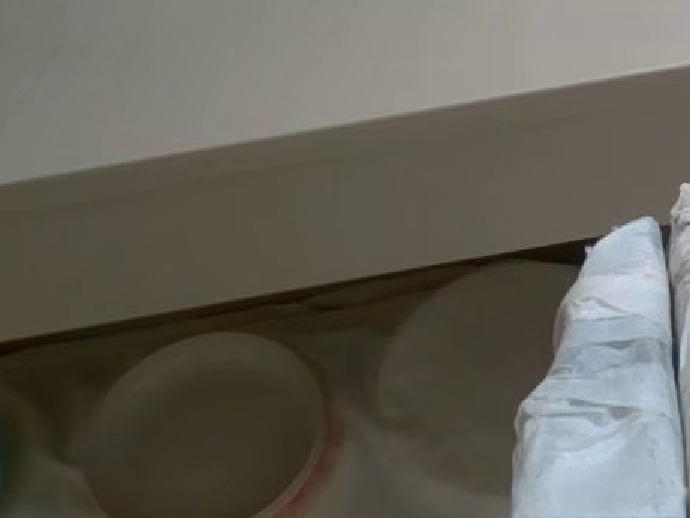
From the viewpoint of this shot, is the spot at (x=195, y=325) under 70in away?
Yes.
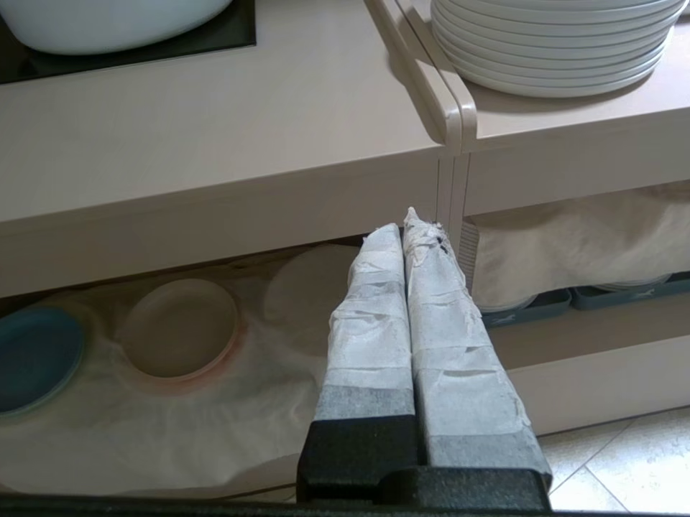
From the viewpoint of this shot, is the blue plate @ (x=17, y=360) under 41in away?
Yes.
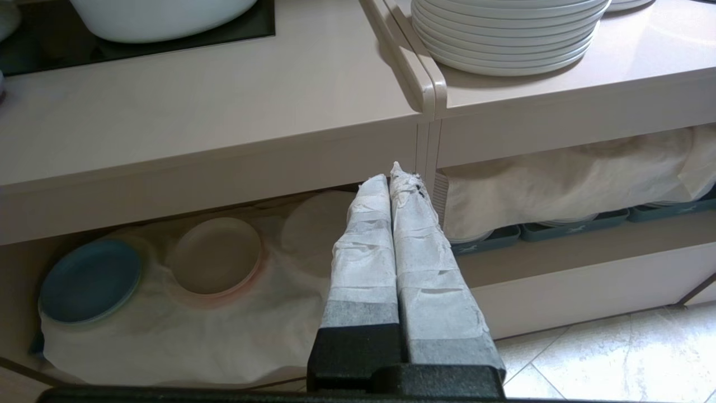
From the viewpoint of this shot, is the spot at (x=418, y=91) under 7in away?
No.
